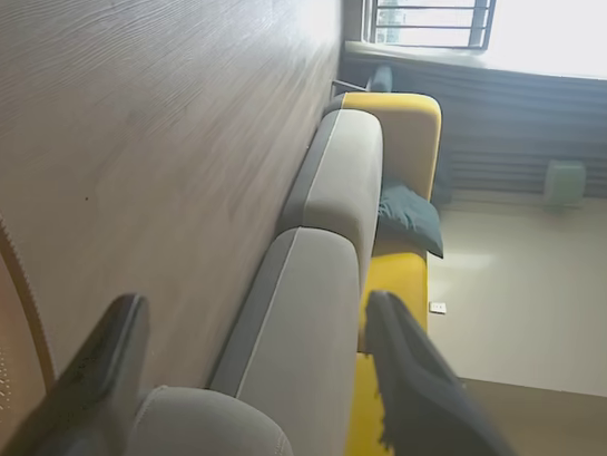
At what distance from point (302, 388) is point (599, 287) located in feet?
8.255

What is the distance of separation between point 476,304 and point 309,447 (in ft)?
6.652

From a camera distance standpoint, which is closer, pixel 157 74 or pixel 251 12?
pixel 157 74

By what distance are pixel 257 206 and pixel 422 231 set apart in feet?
4.216

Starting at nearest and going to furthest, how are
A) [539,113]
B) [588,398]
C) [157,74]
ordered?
1. [157,74]
2. [588,398]
3. [539,113]

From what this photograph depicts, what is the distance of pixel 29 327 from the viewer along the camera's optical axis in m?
0.471

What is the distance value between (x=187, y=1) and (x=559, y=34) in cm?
338.6

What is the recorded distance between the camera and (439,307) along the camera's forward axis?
9.852 ft

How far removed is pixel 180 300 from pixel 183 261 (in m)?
0.089

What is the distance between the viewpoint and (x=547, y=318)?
2.970 metres

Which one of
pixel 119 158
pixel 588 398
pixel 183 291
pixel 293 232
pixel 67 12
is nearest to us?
pixel 67 12

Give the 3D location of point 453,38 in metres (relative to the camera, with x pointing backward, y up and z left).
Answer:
(-3.873, 1.314, -1.032)

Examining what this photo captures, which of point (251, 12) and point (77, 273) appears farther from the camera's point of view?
point (251, 12)

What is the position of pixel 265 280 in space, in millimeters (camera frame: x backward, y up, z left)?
(-1768, -173, 129)

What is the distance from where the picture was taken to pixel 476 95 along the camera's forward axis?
3.777m

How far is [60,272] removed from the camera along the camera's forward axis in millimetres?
759

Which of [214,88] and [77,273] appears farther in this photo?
[214,88]

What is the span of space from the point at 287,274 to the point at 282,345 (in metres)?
0.310

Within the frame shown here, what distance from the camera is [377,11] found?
3840 millimetres

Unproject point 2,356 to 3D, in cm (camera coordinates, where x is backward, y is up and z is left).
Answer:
(-48.7, -12.0, 28.2)

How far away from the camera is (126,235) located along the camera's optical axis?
943 mm

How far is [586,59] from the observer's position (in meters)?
3.798

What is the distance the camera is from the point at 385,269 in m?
2.652
